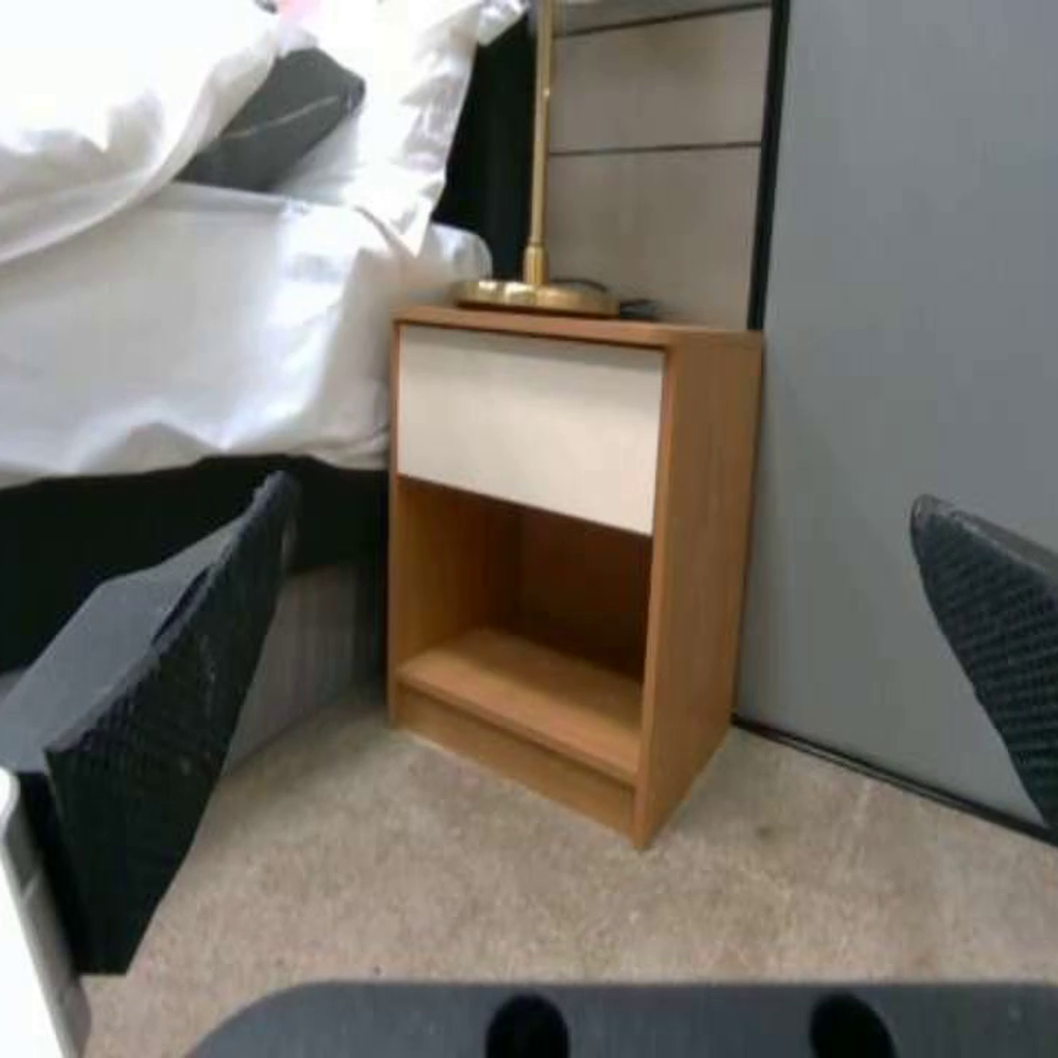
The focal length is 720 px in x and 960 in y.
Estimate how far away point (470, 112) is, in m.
1.054
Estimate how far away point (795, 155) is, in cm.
89.2
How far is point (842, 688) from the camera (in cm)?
96.0
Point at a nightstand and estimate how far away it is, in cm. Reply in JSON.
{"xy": [576, 453], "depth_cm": 75.7}
